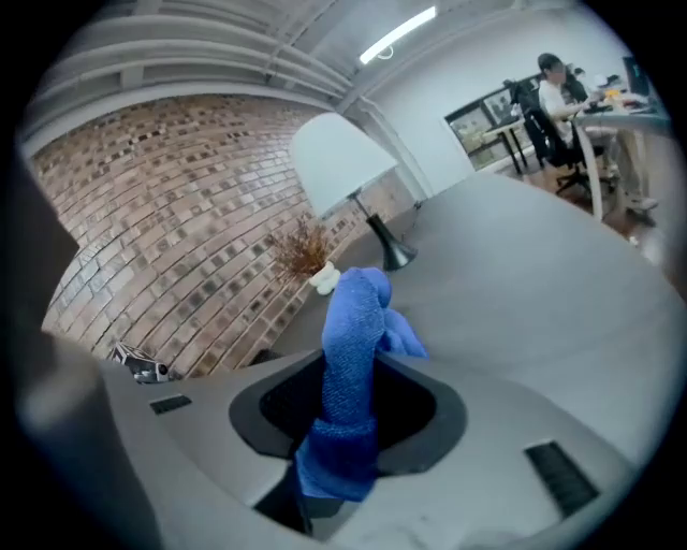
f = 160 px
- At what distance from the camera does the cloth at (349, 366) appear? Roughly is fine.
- around 9cm
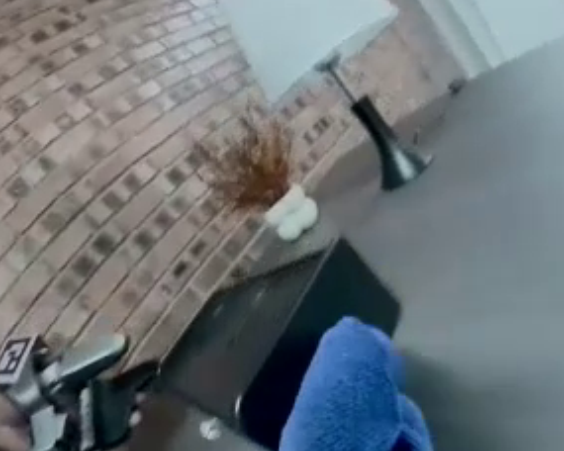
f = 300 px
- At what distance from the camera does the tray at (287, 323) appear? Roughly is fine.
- around 18cm
